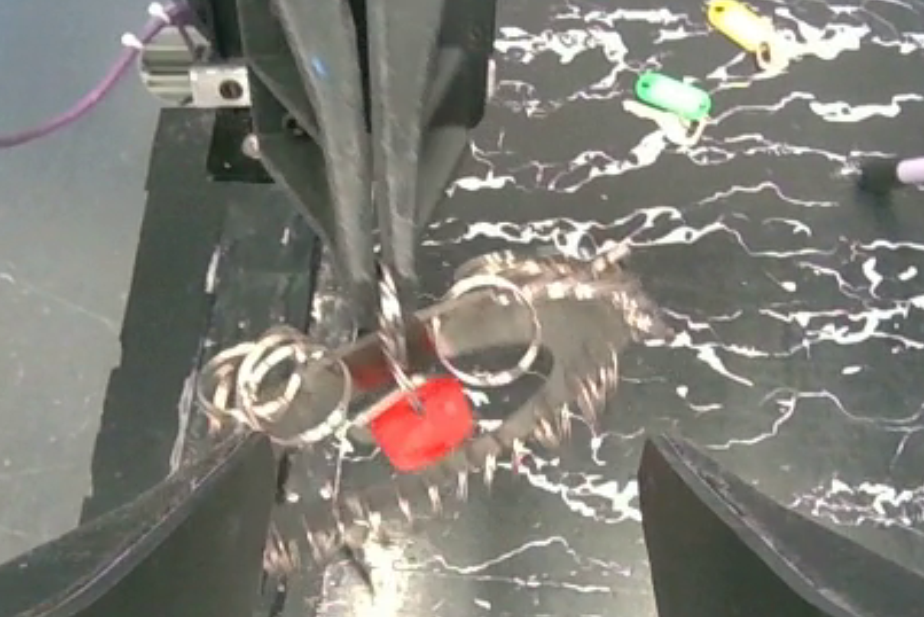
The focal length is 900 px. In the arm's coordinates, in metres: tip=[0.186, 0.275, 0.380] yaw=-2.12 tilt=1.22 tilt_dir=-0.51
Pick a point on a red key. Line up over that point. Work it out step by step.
Red key: at (413, 436)
Going straight down, the gripper lands at: (531, 606)
Error right in the image ≈ -0.012 m
Error up in the image ≈ 0.009 m
Image right, in the arm's axes = (cos(yaw), sin(yaw)) = (cos(-2.12), sin(-2.12)) = (-0.522, -0.853)
Image up, in the arm's axes = (-sin(yaw), cos(yaw)) = (0.853, -0.522)
Move = error right * image right + error up * image up = -0.012 * (-0.522, -0.853) + 0.009 * (0.853, -0.522) = (0.014, 0.006) m
New position = tip + move = (0.186, 0.275) + (0.014, 0.006) = (0.200, 0.281) m
Length of the move = sqrt(0.014^2 + 0.006^2) = 0.015 m
Lined up before the move (within 0.02 m)? 0.015 < 0.02, so yes
